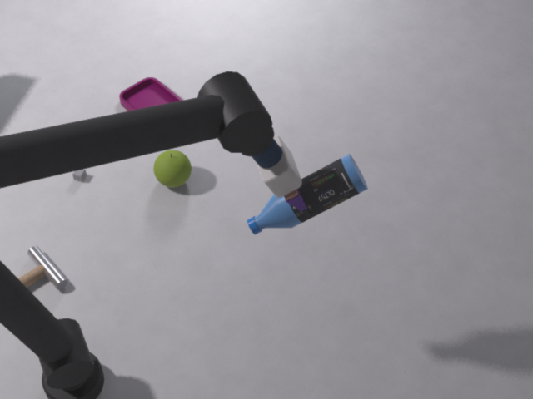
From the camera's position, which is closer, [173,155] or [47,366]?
[47,366]

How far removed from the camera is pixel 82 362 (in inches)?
51.54

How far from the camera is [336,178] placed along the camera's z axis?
4.197 feet

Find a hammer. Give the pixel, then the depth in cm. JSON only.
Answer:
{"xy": [42, 270], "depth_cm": 156.6}

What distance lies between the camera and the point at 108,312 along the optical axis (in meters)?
1.54

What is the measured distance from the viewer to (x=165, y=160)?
1691 mm

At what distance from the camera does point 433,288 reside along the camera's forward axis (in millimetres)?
1588

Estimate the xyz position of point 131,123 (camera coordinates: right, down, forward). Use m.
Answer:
(-0.182, -0.102, 1.037)

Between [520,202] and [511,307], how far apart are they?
11.16 inches

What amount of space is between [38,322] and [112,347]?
304 millimetres

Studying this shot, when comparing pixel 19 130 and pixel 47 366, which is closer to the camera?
pixel 47 366

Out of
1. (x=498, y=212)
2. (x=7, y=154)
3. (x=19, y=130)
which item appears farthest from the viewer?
(x=19, y=130)

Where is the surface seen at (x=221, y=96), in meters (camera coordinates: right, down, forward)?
(-0.066, -0.148, 1.116)

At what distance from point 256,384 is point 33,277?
19.75 inches

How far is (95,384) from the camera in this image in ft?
4.60

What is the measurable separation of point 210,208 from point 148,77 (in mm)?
433

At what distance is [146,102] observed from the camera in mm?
1905

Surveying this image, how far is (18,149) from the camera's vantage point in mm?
961
